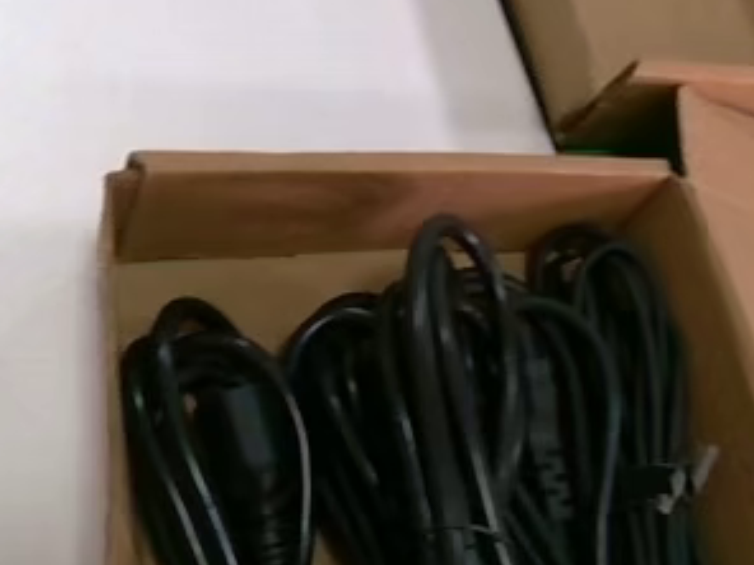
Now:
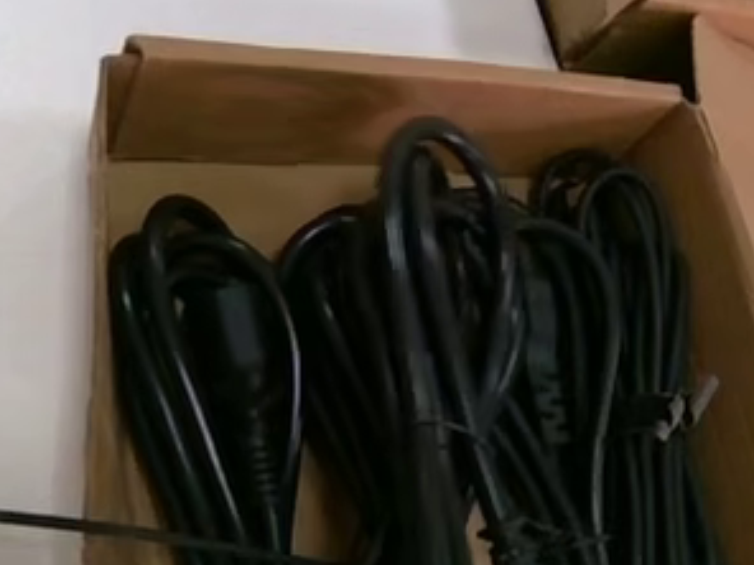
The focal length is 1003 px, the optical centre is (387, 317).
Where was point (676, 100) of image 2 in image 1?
[664, 175]
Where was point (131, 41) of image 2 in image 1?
[133, 157]
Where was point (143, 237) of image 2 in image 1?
[154, 340]
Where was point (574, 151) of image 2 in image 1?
[567, 226]
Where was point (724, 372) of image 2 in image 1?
[722, 438]
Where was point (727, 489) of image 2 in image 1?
[732, 555]
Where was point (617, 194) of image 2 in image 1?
[612, 269]
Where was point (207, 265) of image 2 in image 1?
[216, 364]
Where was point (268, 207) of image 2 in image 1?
[273, 299]
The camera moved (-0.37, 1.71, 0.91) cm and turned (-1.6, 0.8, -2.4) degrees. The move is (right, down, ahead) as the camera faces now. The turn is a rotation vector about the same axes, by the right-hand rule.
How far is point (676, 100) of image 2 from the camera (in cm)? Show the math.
Same point in image 1: (664, 175)
Lens distortion: small
With the camera's turn undone = (664, 175) rotated by (1.6, -0.8, 2.4) degrees = (656, 158)
Shift in y = 158 − 100 = 58 px
Pixels from centre = 158 − 317 = -159 px
Depth = (focal length × move down − pixels from centre × move ahead) / shift = (1003 × 1.71 − (-159) × 0.91) / 58 = (1715.13 − (-144.69)) / 58 = 1859.82 / 58 = 32.1 cm
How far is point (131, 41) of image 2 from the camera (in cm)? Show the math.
Same point in image 1: (133, 157)
Lens distortion: small
With the camera's turn undone = (133, 157) rotated by (1.6, -0.8, 2.4) degrees = (124, 117)
Shift in y = 117 − 41 = 76 px
Pixels from centre = 117 − 317 = -200 px
Depth = (focal length × move down − pixels from centre × move ahead) / shift = (1003 × 1.71 − (-200) × 0.91) / 76 = (1715.13 − (-182)) / 76 = 1897.13 / 76 = 25.0 cm
